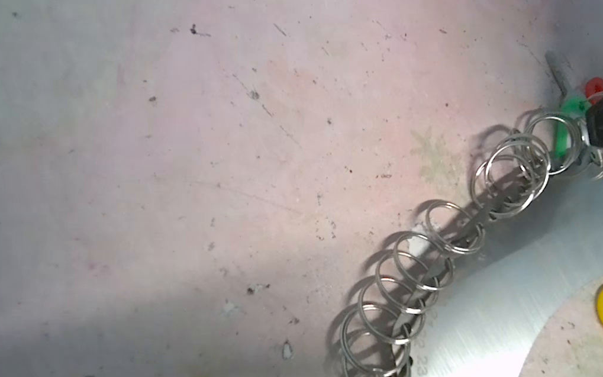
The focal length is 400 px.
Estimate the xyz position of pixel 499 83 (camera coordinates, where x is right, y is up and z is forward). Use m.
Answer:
(0.087, 0.042, 0.175)

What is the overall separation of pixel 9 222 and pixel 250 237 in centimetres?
6.1

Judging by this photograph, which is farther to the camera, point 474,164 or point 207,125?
point 474,164

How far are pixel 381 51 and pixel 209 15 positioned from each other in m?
0.06

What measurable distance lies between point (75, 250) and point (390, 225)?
0.314ft

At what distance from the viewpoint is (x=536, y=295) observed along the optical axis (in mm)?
146

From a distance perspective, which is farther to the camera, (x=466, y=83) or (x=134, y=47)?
(x=466, y=83)

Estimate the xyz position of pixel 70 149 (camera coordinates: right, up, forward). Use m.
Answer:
(-0.063, 0.009, 0.122)

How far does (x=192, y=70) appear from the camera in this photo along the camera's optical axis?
0.455 feet

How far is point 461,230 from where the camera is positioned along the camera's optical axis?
14.7 cm

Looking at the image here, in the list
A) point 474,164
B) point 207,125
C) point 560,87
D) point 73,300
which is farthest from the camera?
point 560,87

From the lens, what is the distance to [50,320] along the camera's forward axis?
4.20 inches

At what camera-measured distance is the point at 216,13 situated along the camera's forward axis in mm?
148

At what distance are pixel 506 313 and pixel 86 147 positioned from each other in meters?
0.15

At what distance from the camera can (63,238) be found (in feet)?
0.37

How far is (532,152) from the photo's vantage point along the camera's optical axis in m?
0.17

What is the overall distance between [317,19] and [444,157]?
67mm

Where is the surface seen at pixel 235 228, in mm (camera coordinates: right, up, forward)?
(-20, -12, 126)

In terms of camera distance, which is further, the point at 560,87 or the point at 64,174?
the point at 560,87

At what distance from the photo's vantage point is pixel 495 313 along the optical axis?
0.457 ft

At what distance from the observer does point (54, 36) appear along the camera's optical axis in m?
0.13

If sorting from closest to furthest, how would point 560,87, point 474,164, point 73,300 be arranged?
point 73,300 < point 474,164 < point 560,87

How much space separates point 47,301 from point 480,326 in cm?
13.6
